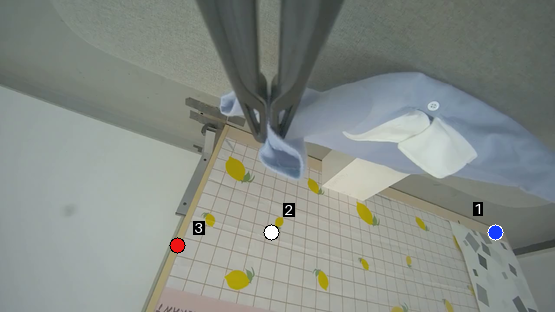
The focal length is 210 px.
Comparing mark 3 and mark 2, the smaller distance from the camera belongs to mark 3.
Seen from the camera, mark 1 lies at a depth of 1.222 m.
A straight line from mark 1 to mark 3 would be 1.728 m long.
